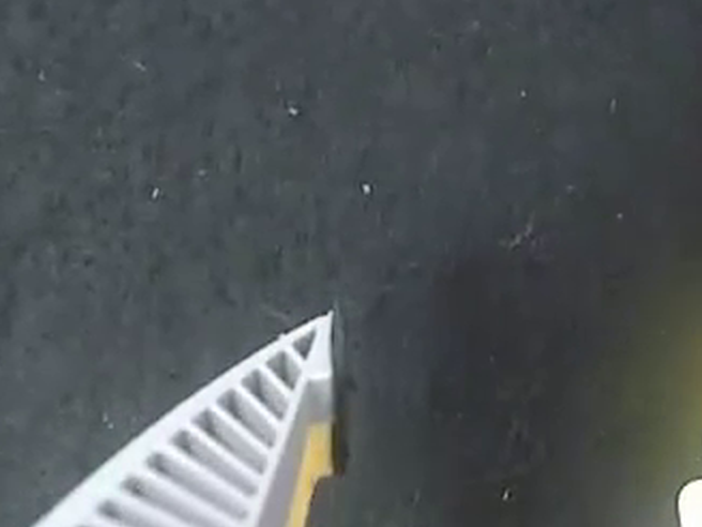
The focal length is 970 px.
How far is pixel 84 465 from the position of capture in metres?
0.17

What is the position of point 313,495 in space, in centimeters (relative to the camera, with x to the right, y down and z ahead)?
(-0.6, 3.9, 16.7)

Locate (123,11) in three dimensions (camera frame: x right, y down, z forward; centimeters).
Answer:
(-4.1, -4.6, 18.0)

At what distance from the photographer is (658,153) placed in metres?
0.18

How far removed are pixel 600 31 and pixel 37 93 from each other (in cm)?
10.4

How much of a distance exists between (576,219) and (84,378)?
9.0 cm

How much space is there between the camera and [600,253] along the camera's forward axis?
0.568ft

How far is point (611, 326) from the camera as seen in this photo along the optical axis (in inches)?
6.73

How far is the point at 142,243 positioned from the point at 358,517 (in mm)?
60

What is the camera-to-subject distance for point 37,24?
0.589 ft

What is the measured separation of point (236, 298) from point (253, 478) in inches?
2.88

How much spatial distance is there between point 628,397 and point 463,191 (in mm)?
47

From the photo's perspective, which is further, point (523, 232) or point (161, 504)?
point (523, 232)

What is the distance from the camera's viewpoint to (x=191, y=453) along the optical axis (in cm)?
10.6

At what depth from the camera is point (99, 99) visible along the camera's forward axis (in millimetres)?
178

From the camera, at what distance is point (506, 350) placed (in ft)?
0.56

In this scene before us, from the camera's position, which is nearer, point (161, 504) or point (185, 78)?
point (161, 504)

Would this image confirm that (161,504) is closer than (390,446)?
Yes

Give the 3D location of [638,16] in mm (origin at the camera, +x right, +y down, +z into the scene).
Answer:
(55, -47, 181)

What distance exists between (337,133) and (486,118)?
1.09 inches

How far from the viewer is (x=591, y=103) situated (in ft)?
0.58
